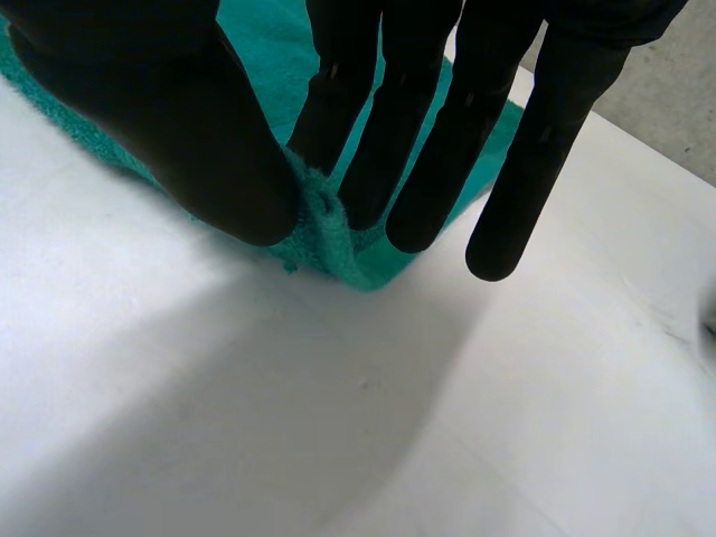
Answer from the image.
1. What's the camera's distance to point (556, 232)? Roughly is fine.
260 millimeters
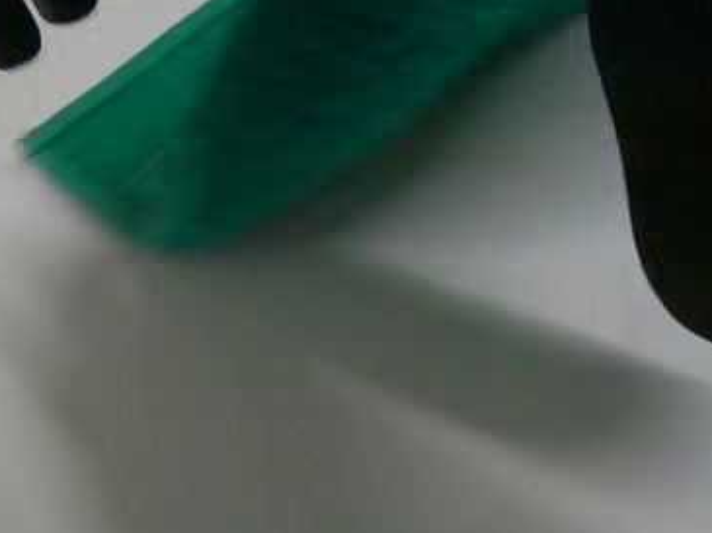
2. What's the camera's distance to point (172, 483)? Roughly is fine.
158 millimeters
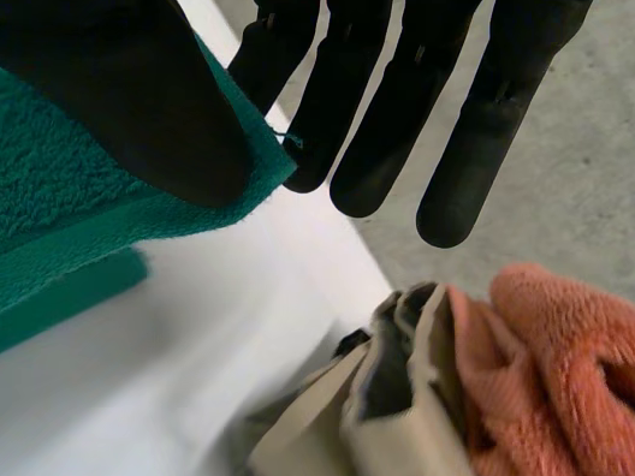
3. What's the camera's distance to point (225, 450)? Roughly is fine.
229 millimeters
